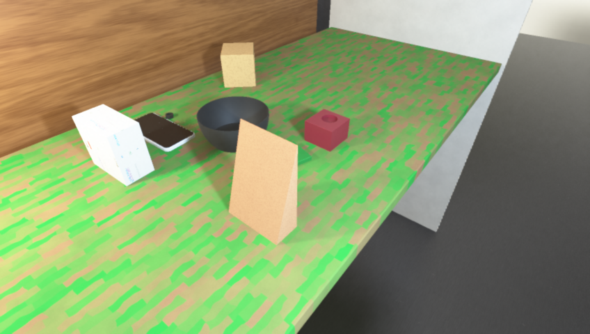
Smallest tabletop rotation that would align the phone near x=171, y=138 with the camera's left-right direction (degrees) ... 36
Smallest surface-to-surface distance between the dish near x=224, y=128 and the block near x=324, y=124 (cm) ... 7.1
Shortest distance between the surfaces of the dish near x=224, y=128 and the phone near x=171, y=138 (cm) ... 2.8
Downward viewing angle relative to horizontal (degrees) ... 38
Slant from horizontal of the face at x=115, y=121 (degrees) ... 0
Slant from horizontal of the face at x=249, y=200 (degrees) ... 73
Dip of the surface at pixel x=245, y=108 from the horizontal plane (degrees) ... 76
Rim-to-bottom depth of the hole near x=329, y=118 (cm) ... 0.6
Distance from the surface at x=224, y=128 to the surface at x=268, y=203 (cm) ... 29.6
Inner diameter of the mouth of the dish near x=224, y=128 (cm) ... 13.6
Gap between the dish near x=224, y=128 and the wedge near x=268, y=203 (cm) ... 10.9
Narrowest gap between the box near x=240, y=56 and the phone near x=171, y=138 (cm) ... 20.0
